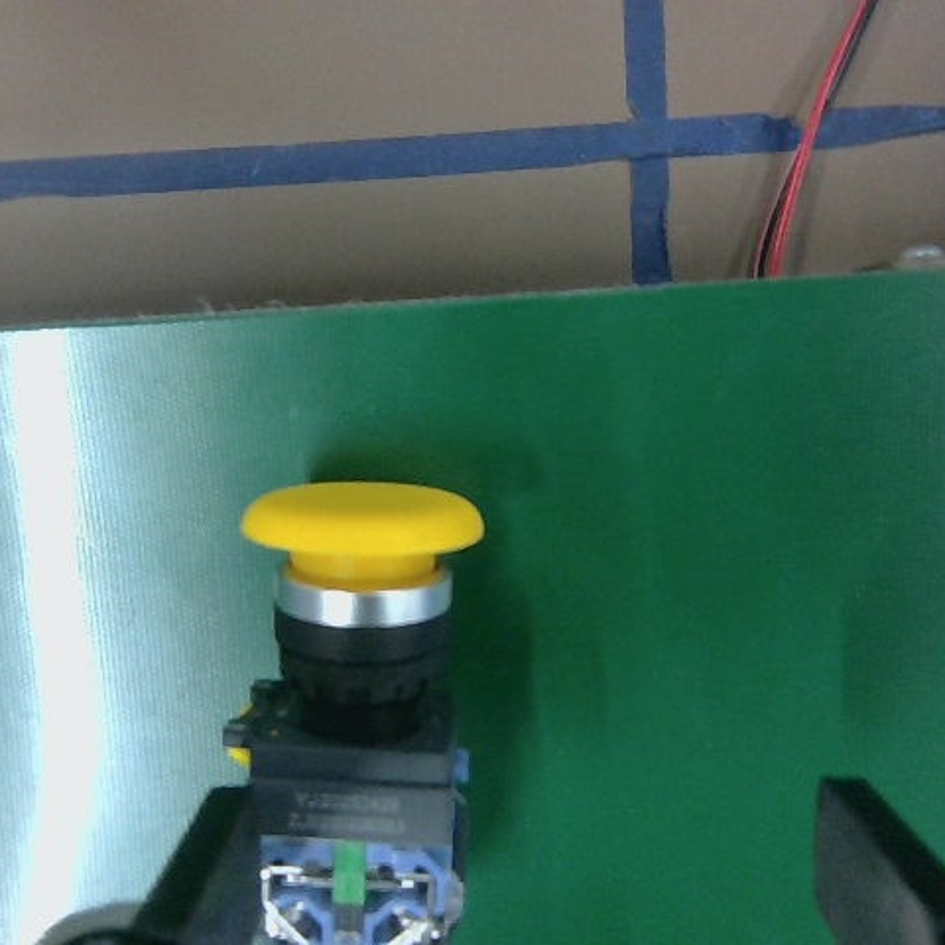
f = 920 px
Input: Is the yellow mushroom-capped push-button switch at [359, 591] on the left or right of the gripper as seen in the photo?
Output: left
